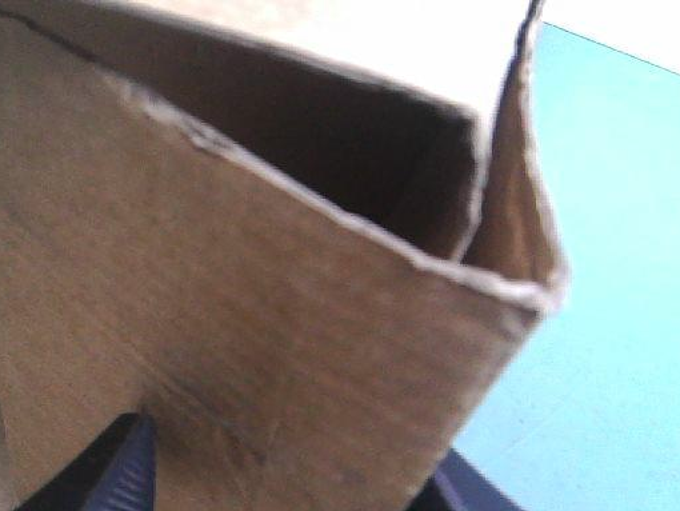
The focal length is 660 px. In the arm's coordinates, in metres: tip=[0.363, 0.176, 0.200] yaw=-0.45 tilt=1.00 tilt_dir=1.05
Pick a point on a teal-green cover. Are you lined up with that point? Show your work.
Teal-green cover: at (626, 267)
Going straight down, the gripper lands at: (271, 462)
Gap right in the picture ≈ 0.191 m
Gap up in the picture ≈ 0.158 m
Picture right, in the arm's axes = (cos(yaw), sin(yaw)) = (cos(-0.45), sin(-0.45)) = (0.900, -0.435)
Picture up, in the arm's axes = (-sin(yaw), cos(yaw)) = (0.435, 0.900)
Move = gap right * picture right + gap up * picture up = 0.191 * (0.900, -0.435) + 0.158 * (0.435, 0.900) = (0.241, 0.059) m
Target = tip + move = (0.363, 0.176) + (0.241, 0.059) = (0.604, 0.235) m
Length of the move = sqrt(0.241^2 + 0.059^2) = 0.248 m
Lined up (within 0.02 m)? 0.248 >= 0.02, so no
